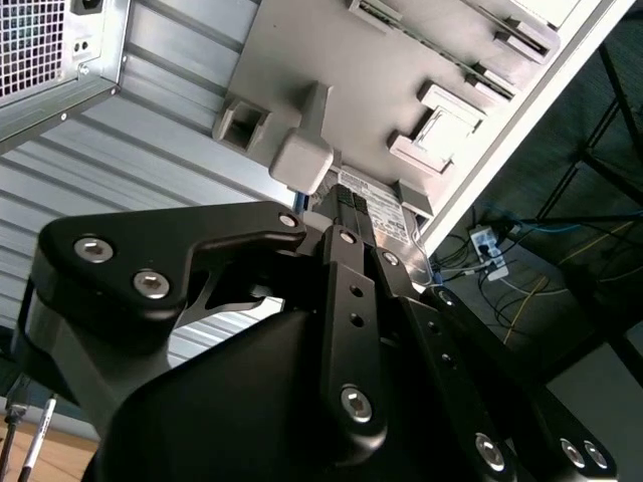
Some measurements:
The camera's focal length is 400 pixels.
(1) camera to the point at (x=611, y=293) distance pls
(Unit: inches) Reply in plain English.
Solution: Along the camera's viewing axis, the point at (x=611, y=293) is 57.6 inches out.
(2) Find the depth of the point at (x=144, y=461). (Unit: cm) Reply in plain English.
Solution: The camera sees the point at (x=144, y=461) at a depth of 5.0 centimeters.
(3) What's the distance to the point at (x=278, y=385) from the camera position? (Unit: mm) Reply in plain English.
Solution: The point at (x=278, y=385) is at a depth of 70 millimeters.
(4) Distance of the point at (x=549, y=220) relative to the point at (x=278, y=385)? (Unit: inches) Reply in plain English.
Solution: The Euclidean distance from the point at (x=278, y=385) to the point at (x=549, y=220) measures 49.7 inches.
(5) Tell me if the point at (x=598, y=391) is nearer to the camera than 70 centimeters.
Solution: No.
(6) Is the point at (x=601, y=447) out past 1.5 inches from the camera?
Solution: Yes.
